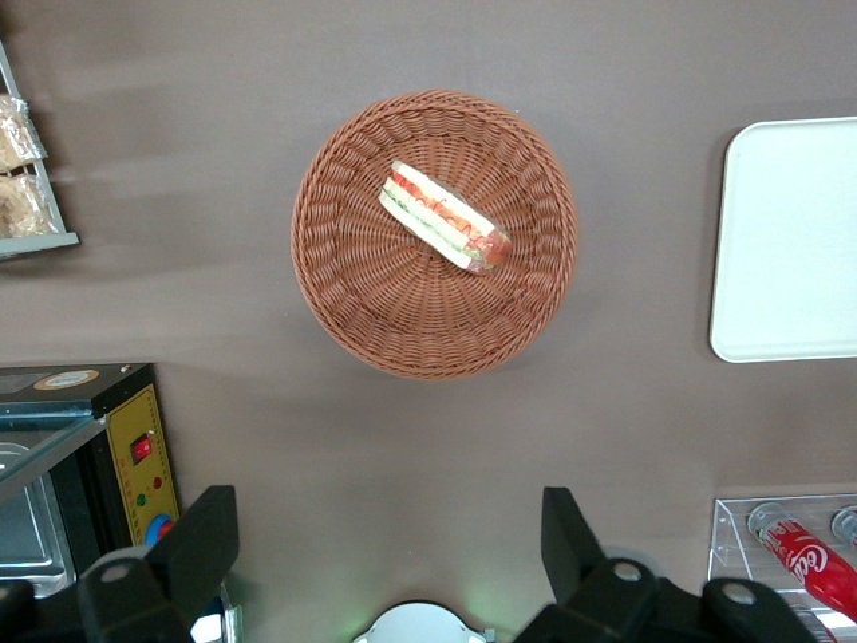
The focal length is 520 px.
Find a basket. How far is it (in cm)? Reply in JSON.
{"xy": [350, 269], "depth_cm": 58.5}
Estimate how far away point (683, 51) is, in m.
0.53
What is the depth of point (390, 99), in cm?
49.6
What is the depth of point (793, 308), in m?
0.60
